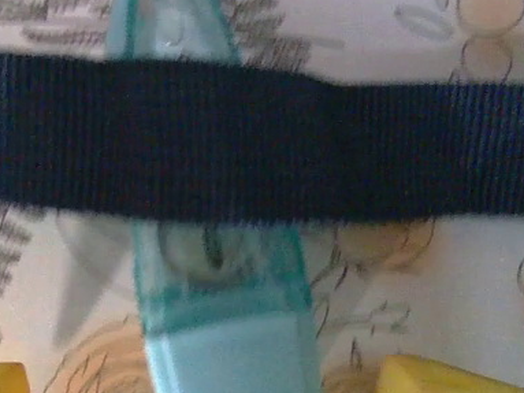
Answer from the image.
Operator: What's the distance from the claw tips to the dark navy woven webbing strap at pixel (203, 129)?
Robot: Around 45 mm to the dark navy woven webbing strap at pixel (203, 129).
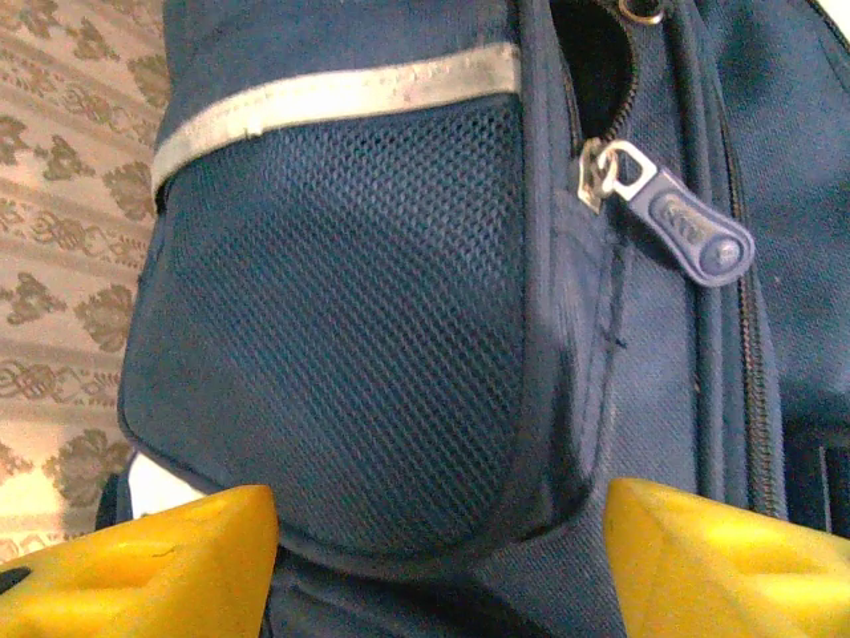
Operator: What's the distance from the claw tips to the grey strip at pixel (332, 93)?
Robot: Around 86 mm to the grey strip at pixel (332, 93).
